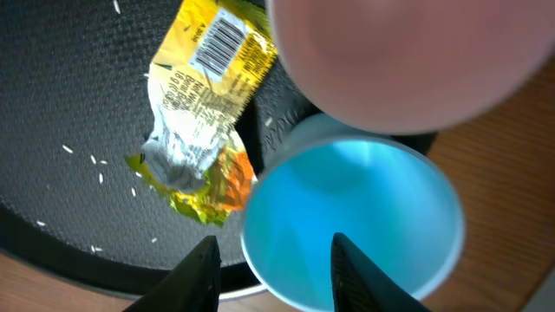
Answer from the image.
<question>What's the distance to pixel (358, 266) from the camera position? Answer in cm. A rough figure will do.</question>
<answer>Close to 7 cm.</answer>
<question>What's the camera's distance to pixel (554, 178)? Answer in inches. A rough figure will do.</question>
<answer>Roughly 7 in.</answer>
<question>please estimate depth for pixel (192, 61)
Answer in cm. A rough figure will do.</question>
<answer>I'd estimate 14 cm.</answer>
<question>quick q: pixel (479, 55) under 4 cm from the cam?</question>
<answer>no</answer>
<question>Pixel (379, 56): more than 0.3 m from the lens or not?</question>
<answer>no</answer>
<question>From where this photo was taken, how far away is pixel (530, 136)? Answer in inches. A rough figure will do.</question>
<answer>It's about 7 in away.</answer>
